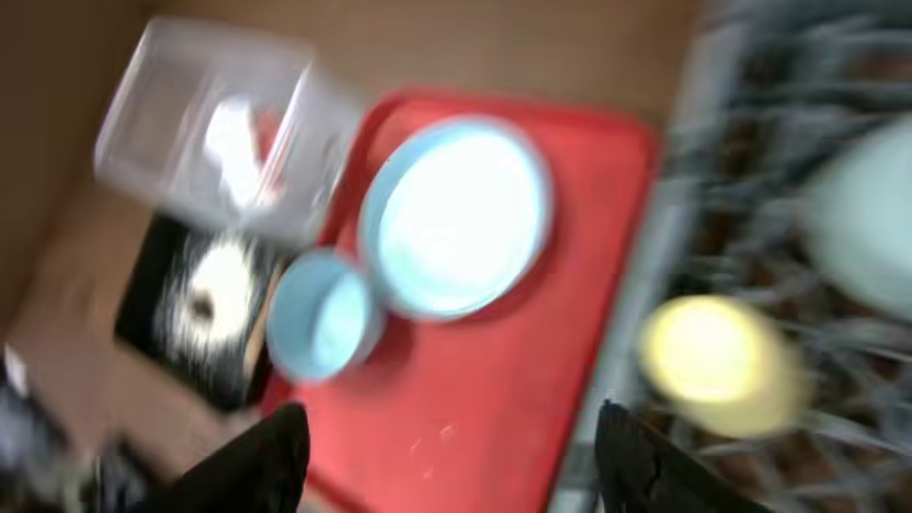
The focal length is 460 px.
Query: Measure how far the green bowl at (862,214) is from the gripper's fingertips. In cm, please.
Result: around 25.8 cm
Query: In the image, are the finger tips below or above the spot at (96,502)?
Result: above
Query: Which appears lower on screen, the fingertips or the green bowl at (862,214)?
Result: the fingertips
